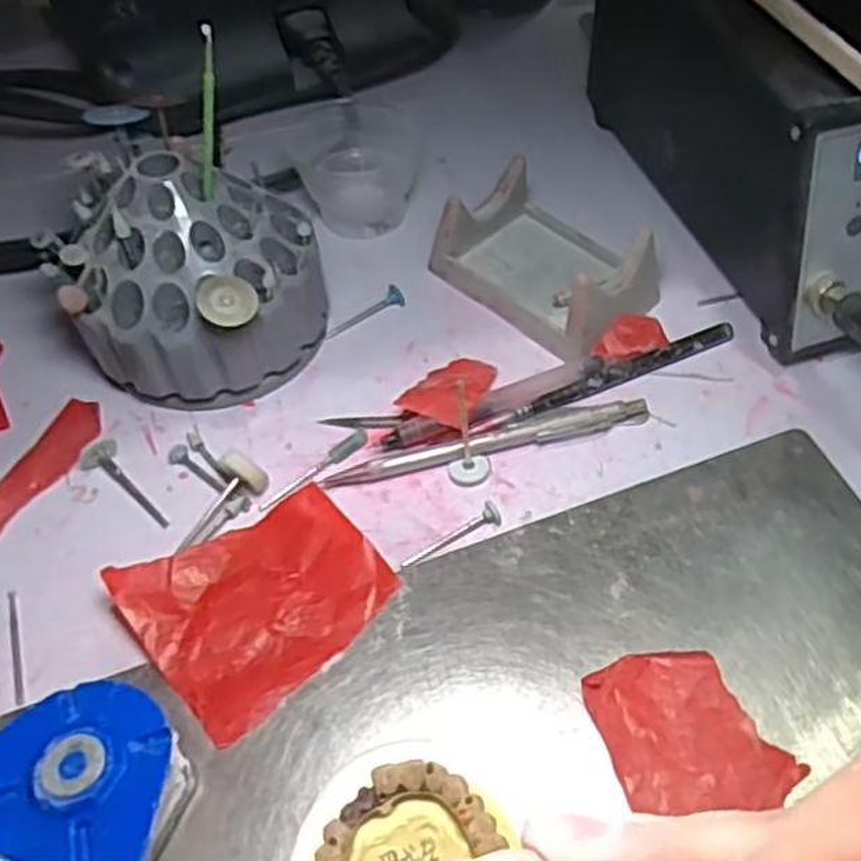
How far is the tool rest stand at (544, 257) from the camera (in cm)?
40.1
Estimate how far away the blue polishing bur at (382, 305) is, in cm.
39.8
